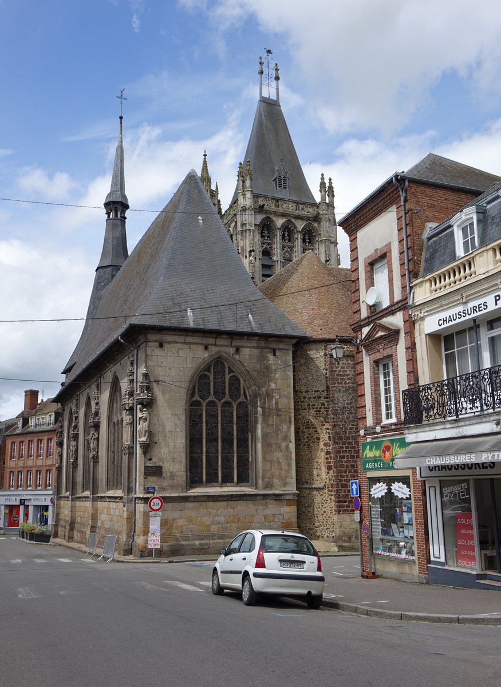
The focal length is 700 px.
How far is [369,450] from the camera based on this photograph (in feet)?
51.5

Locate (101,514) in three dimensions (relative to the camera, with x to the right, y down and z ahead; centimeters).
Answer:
(-580, 663, 2720)

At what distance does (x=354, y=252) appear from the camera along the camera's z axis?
1708cm

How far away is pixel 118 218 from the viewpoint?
156 ft

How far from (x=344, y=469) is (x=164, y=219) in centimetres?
1342

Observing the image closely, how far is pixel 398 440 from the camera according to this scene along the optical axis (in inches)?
567

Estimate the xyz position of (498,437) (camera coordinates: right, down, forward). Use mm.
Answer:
(3959, 1501, 11164)

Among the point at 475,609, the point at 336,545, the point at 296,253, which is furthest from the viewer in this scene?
the point at 296,253

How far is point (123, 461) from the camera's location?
2320cm

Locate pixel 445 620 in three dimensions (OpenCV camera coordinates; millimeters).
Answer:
(2633, 3744, 9477)

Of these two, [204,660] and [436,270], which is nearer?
[204,660]

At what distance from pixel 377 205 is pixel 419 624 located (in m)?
9.57

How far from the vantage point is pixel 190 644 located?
23.6 ft

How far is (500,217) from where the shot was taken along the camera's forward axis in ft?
41.0

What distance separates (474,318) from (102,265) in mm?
36730

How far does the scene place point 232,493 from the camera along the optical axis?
2252 cm

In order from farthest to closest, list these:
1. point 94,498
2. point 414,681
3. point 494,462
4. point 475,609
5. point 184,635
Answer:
point 94,498
point 494,462
point 475,609
point 184,635
point 414,681

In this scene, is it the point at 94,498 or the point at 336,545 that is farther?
the point at 94,498

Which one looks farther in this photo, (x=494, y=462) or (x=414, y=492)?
(x=414, y=492)

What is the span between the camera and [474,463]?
12219mm

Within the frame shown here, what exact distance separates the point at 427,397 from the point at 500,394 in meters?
2.04

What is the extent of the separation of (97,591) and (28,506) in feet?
158

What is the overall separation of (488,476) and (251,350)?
12860 mm
